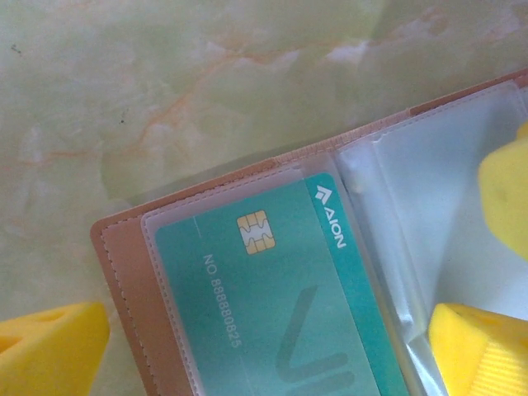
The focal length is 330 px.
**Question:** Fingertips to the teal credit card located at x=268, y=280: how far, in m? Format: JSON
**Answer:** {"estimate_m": 0.007}

